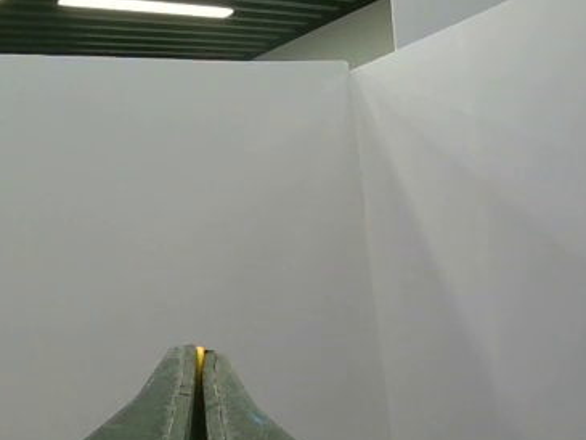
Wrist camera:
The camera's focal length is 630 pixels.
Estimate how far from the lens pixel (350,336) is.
106.0 cm
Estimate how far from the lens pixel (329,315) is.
103.4 cm
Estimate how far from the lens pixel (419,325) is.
103.2 cm
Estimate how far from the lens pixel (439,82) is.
95.7 cm
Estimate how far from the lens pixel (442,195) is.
97.1 cm
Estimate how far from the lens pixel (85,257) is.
76.7 cm
